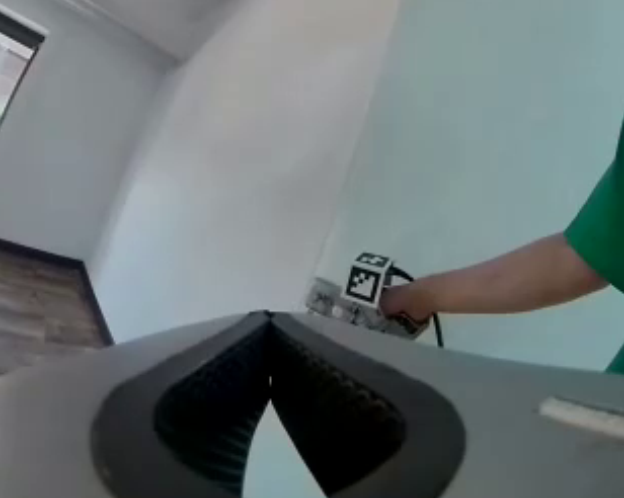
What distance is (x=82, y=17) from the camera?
4.968ft

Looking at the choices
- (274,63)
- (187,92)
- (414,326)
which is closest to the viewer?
(414,326)

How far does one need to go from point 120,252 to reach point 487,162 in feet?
6.618

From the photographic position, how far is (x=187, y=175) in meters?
1.470

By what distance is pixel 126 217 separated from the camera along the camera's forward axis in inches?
73.91

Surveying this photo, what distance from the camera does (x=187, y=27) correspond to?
2015 mm

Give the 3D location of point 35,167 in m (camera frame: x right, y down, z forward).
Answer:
(-2.084, -0.502, 1.714)

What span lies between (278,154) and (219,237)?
40.3cm

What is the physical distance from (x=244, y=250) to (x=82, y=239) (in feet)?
6.358

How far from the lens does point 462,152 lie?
68.3 cm

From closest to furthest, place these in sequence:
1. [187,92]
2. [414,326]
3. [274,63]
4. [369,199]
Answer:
[414,326] < [369,199] < [274,63] < [187,92]

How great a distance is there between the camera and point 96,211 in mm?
2137

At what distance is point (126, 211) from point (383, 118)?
1.864m

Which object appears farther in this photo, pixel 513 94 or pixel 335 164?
pixel 335 164

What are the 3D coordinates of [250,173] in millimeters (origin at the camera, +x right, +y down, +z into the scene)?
(-242, -294, 1157)

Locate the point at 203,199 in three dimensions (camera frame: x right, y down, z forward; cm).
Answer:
(-48.9, -21.3, 131.5)

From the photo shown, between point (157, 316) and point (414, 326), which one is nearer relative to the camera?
point (414, 326)

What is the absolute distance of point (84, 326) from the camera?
165.4 cm

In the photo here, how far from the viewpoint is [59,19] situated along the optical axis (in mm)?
1416

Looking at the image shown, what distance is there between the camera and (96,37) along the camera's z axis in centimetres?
165.3

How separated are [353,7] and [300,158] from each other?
2.329 ft

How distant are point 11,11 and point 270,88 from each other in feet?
7.384

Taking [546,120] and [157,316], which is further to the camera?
[157,316]
